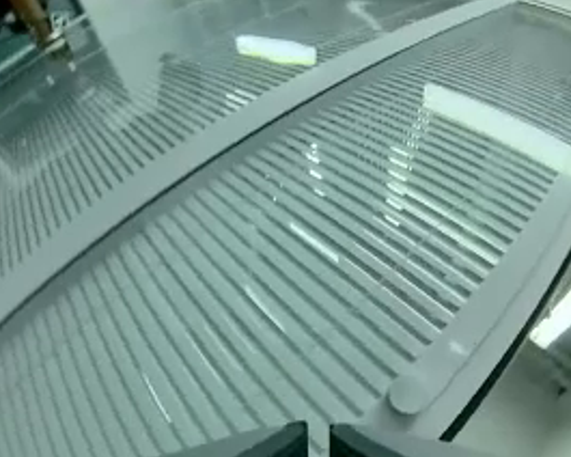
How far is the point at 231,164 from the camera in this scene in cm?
48.1

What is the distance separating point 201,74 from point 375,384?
76.2 centimetres

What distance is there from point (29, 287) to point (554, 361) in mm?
4459

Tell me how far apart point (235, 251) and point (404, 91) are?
40.3 cm

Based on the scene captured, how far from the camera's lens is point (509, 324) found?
235mm

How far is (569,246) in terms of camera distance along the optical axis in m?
0.266

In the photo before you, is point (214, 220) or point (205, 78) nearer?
point (214, 220)

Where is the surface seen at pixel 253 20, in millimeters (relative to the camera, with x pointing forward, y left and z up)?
(994, 113, 688)

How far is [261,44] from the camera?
808 mm

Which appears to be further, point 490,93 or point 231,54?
point 231,54

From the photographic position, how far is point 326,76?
1.922ft

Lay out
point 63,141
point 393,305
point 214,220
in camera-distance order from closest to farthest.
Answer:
1. point 393,305
2. point 214,220
3. point 63,141

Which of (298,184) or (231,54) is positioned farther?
(231,54)

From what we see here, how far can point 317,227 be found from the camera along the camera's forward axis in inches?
14.71

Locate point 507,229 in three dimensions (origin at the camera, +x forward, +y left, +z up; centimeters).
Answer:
(30.7, -23.9, 0.3)

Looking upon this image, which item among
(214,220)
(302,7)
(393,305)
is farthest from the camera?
(302,7)

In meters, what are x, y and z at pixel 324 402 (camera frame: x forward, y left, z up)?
(0.242, -0.031, -0.142)

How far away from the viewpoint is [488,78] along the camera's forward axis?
1.708 feet

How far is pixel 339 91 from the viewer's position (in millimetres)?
558

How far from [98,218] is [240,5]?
1175 mm

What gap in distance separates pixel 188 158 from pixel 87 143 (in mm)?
331

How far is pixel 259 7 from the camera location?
43.92 inches

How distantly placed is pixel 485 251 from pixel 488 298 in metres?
0.065
